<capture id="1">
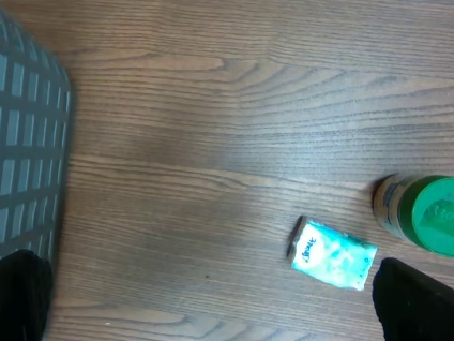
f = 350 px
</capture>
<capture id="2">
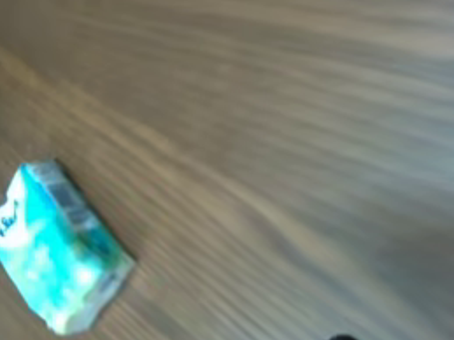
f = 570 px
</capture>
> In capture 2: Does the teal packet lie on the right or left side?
left
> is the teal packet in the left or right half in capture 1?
right
